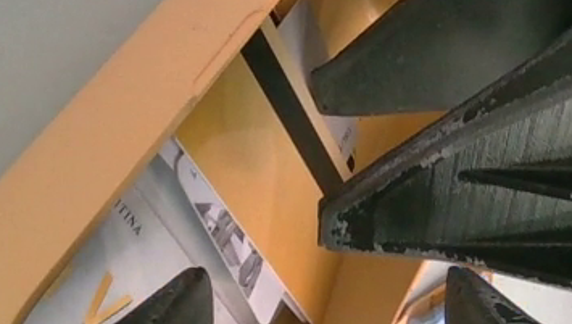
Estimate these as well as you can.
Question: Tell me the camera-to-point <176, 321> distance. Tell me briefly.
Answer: Depth: 11.5 centimeters.

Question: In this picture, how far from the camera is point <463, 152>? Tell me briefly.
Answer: Its depth is about 14.1 centimeters.

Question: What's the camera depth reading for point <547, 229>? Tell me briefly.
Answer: Looks like 15.2 centimeters.

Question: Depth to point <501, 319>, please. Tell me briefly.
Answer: It's 10.6 centimeters away.

